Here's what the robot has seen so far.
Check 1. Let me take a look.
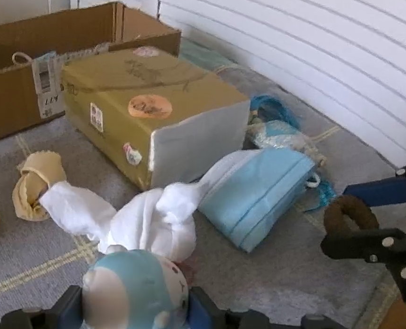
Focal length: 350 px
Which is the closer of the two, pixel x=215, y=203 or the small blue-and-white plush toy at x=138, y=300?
The small blue-and-white plush toy at x=138, y=300 is nearer.
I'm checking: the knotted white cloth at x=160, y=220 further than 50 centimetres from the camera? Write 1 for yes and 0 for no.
0
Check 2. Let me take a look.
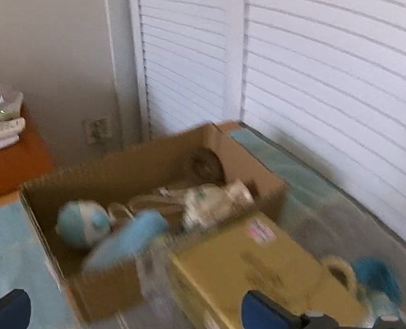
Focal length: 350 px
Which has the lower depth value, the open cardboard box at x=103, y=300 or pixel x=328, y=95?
The open cardboard box at x=103, y=300 is closer to the camera.
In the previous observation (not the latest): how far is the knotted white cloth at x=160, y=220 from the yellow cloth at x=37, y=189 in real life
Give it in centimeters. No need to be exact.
About 8 centimetres apart.
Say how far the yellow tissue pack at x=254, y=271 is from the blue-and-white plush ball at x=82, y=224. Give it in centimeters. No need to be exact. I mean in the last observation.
It comes to 16 centimetres.
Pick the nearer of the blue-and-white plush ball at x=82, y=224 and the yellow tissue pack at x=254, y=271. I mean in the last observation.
The yellow tissue pack, it seems.
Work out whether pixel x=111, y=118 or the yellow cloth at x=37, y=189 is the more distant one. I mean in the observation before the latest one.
My answer is pixel x=111, y=118.
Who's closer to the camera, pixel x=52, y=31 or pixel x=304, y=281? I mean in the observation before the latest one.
Pixel x=304, y=281 is the nearer one.
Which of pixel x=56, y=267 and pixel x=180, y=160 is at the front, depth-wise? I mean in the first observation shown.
I'd say pixel x=56, y=267.
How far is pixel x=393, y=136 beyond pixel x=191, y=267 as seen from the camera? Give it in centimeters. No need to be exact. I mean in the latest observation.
The gap is 11 centimetres.
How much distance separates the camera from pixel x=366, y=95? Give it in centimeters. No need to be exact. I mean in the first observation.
Its depth is about 37 centimetres.
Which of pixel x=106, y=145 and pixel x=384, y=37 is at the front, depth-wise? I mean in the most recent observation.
Pixel x=384, y=37 is nearer the lens.
